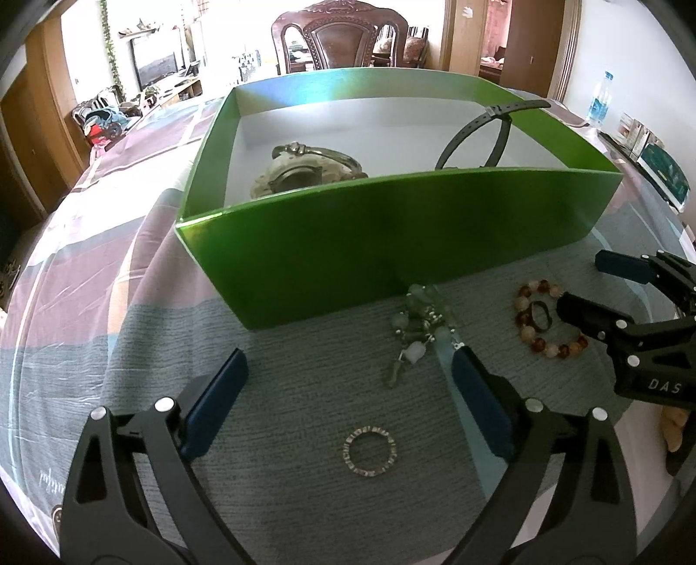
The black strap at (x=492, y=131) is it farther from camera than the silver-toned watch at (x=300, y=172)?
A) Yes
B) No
A
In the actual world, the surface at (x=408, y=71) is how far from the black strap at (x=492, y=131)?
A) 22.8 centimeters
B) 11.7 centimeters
B
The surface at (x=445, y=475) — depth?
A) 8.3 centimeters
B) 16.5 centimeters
A
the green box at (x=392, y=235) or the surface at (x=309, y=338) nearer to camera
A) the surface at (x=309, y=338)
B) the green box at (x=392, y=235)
B
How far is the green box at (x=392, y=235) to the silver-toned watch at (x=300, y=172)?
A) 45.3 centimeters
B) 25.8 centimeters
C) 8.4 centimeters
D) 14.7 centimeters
C
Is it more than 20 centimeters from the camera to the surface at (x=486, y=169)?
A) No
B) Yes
A
